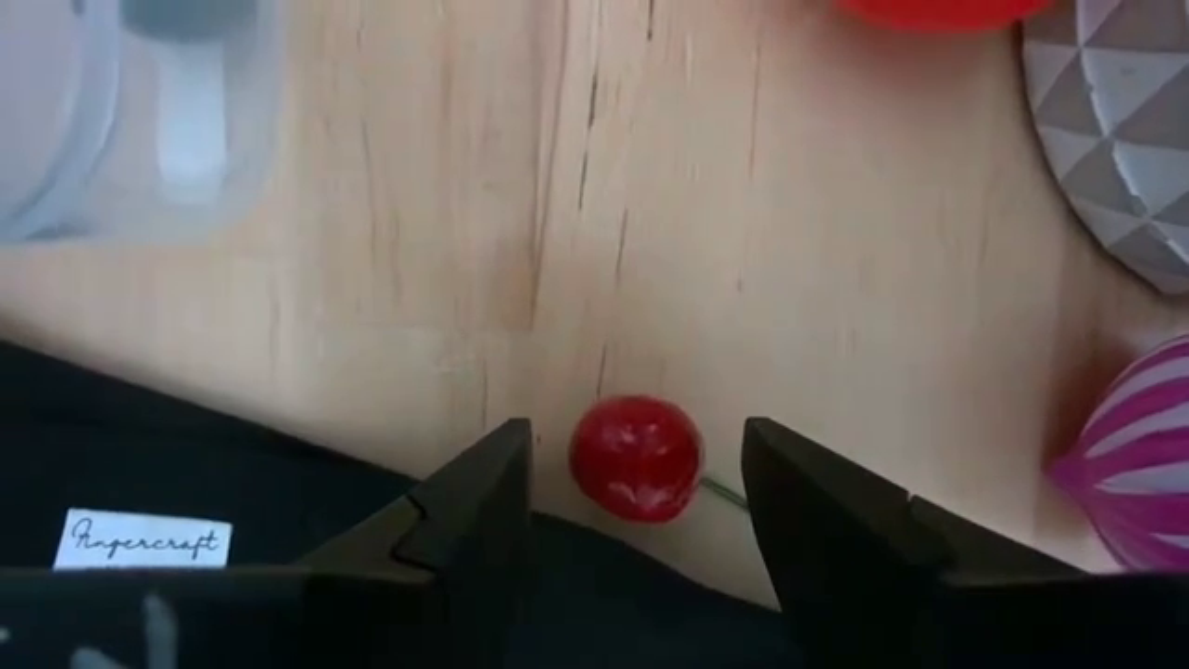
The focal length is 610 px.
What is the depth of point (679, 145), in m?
0.12
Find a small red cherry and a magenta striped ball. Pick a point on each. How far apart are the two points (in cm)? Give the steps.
Small red cherry: pixel (634, 458), depth ≈ 10.7 cm
Magenta striped ball: pixel (1134, 446), depth ≈ 10.5 cm
Difference across the image ≈ 8.7 cm
Depth difference = 10.7 − 10.5 = 0.2 cm
Straight-line distance = √(difference across the image² + depth difference²) = √(8.7² + 0.2²) = 8.7 cm
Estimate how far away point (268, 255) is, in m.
0.12
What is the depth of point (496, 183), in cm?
11.8
